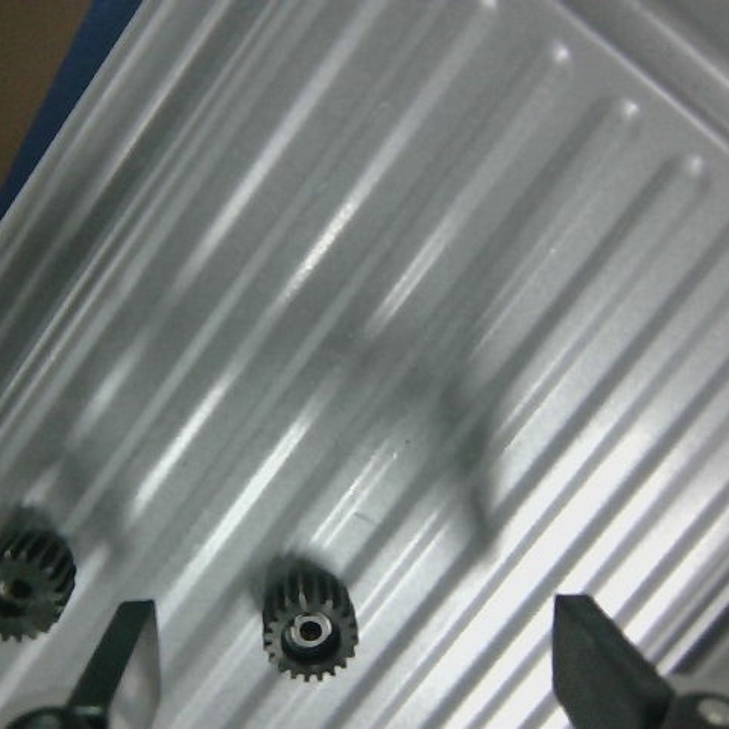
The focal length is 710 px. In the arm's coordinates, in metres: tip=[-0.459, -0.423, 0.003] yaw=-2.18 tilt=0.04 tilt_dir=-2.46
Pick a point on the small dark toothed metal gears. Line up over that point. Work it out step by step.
Small dark toothed metal gears: pixel (307, 623)
Spot straight below the gripper: (351, 618)
Error right in the image ≈ -0.010 m
Error up in the image ≈ -0.002 m
Image right, in the arm's axes = (cos(yaw), sin(yaw)) = (cos(-2.18), sin(-2.18)) = (-0.572, -0.820)
Image up, in the arm's axes = (-sin(yaw), cos(yaw)) = (0.820, -0.572)
Move = error right × image right + error up × image up = -0.010 × (-0.572, -0.820) + (-0.002) × (0.820, -0.572) = (0.004, 0.009) m
New position = tip + move = (-0.459, -0.423) + (0.004, 0.009) = (-0.455, -0.414) m
Distance to move = √(0.004² + 0.009²) = 0.010 m
Already lined up (within 0.02 m)? 0.010 < 0.02, so yes
